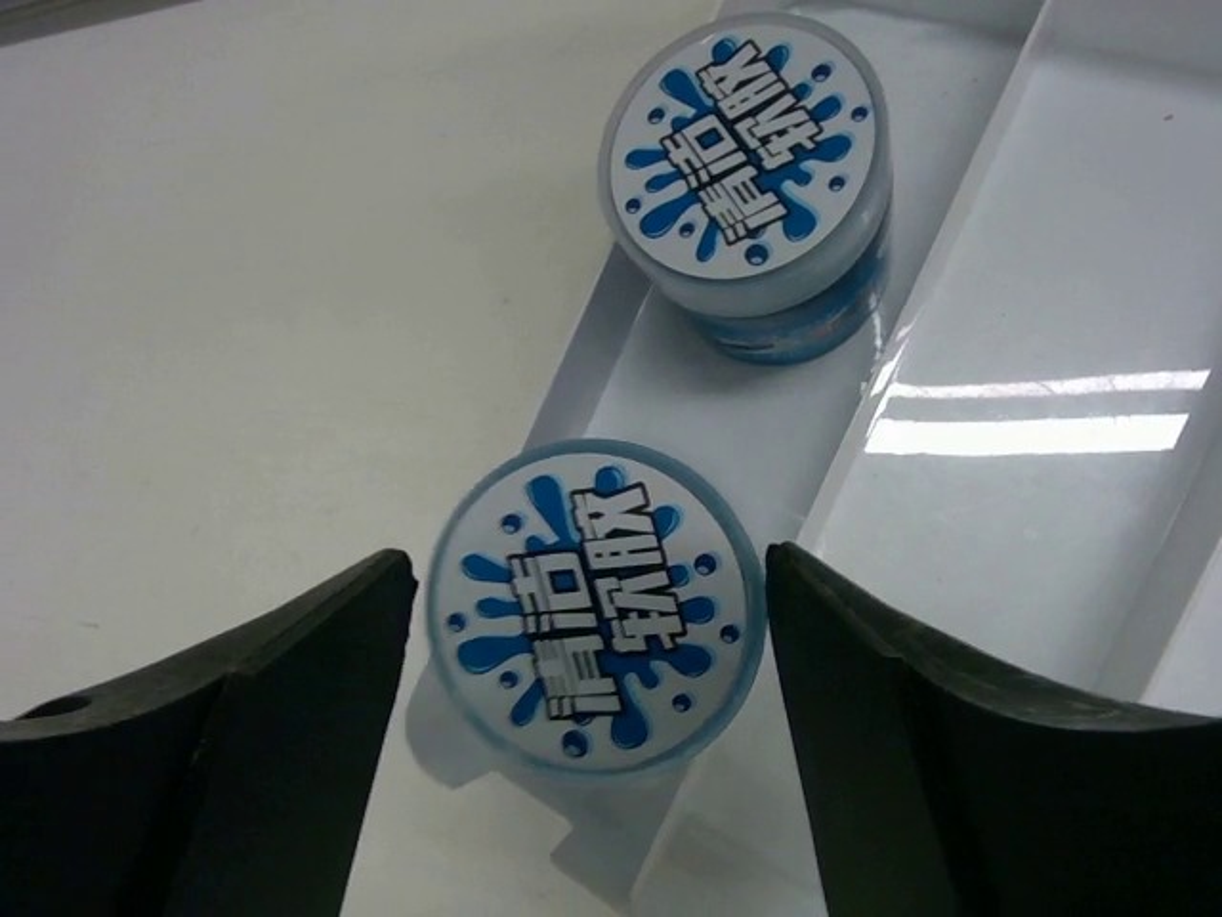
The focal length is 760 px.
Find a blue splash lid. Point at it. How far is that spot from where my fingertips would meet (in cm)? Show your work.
Where the fingertips would meet: pixel (588, 561), depth: about 14.9 cm
Blue splash lid: pixel (596, 612), depth: about 15.9 cm
Ahead = object depth - fingertip depth = 15.9 - 14.9 = 1.0 cm
Right of the fingertips: about 0.1 cm
Down from the fingertips: about 1.2 cm
Total distance = sqrt(ahead^2 + right^2 + down^2) = sqrt(1.0^2 + 0.1^2 + 1.2^2) = 1.6 cm
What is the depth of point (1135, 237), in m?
0.195
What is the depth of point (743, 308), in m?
0.171
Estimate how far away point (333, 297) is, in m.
0.285
